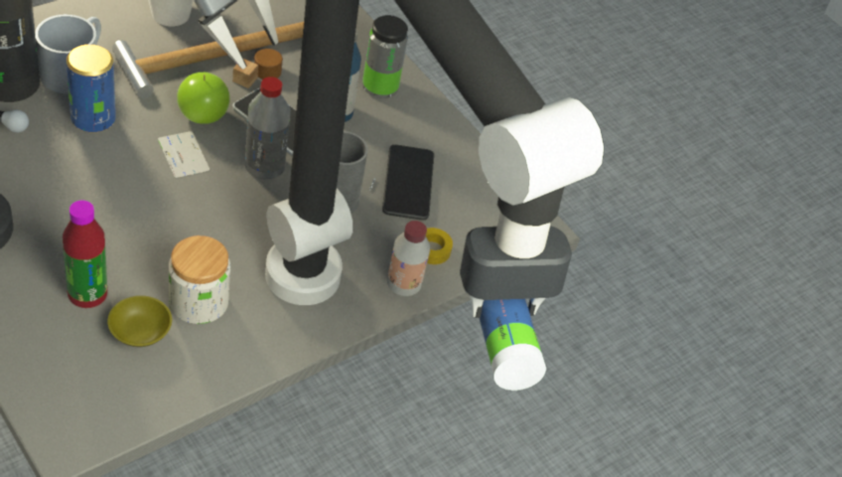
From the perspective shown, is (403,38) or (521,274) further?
(403,38)

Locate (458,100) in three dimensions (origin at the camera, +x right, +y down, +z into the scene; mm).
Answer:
(93, -343, 3219)

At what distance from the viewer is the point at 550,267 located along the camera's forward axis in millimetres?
1294

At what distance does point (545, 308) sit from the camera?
9.238 feet

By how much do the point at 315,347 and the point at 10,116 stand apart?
0.583 meters

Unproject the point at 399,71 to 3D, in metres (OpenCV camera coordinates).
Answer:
(-0.034, -0.265, 2.044)

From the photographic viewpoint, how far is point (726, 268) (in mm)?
2975

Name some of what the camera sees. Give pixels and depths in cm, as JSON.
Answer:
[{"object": "bottle", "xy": [511, 343], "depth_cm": 130.9}, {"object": "jar", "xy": [385, 57], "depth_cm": 200.6}]

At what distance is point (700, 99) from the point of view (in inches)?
132.30

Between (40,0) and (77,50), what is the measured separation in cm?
147.5

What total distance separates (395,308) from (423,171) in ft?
0.879

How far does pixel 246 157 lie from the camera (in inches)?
75.33

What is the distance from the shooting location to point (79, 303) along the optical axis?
1.714 m

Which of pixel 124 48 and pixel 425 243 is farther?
pixel 124 48

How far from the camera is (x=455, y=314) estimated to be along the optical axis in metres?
2.767

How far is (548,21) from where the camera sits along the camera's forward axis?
11.427ft

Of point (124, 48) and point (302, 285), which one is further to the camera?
point (124, 48)

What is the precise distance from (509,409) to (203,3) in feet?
4.450
